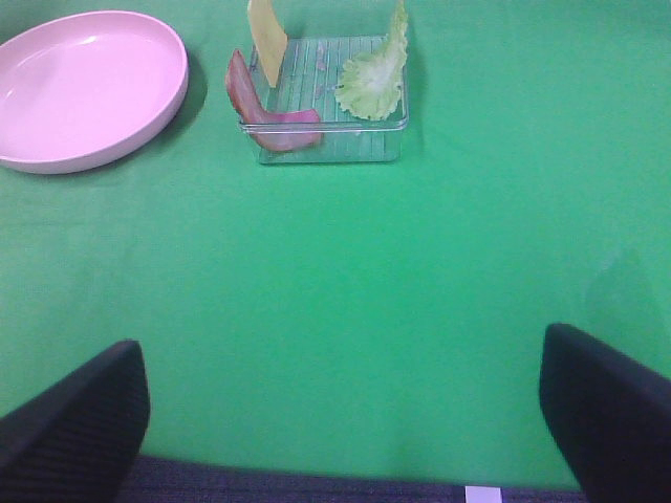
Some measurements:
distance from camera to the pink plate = 19.9 inches
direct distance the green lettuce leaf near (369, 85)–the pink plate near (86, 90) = 10.7 inches
